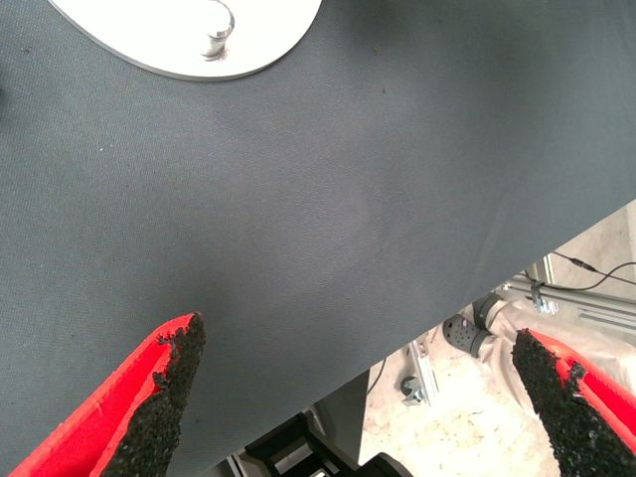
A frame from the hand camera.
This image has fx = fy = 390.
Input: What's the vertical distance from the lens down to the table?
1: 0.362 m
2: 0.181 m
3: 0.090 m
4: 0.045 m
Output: 2
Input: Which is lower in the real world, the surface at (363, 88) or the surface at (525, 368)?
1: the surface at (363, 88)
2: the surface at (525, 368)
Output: 1
